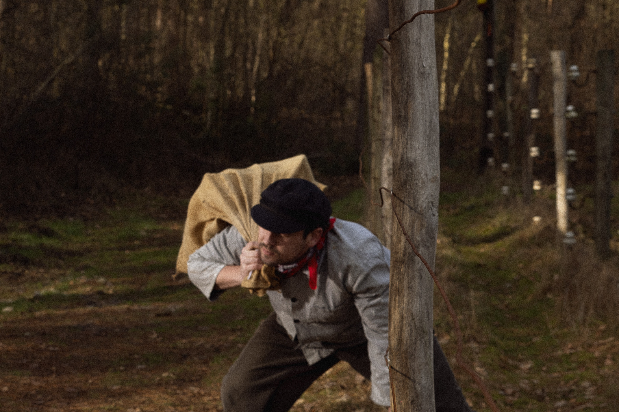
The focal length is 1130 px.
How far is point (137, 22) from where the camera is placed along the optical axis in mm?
19403

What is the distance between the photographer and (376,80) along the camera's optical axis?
987cm

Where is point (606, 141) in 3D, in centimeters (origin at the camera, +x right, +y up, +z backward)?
(283, 63, -1144)

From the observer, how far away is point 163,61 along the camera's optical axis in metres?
21.0

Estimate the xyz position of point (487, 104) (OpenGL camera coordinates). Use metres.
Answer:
(2.96, 1.73, -19.67)

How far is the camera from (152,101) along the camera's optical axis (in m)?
20.2

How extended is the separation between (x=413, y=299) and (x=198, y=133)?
18373mm

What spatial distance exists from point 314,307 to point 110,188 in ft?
45.0

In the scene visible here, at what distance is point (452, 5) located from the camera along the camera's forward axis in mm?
2627

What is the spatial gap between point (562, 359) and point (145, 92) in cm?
1235

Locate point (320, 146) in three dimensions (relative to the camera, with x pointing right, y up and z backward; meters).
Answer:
(0.20, 1.24, -23.91)

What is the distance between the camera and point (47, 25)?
16.3 meters

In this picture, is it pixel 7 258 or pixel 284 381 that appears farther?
pixel 7 258

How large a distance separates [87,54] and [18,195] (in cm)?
301

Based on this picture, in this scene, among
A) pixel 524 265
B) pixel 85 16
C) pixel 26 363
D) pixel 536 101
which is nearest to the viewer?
pixel 26 363

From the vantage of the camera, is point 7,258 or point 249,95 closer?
point 7,258

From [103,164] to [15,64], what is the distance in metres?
3.28

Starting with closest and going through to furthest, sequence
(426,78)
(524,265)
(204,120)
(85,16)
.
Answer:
(426,78)
(524,265)
(85,16)
(204,120)

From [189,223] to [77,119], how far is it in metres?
12.8

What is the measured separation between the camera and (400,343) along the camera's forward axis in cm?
346

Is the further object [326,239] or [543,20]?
[543,20]

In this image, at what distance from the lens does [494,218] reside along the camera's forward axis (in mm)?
16157

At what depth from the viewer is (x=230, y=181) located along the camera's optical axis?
5.95 metres
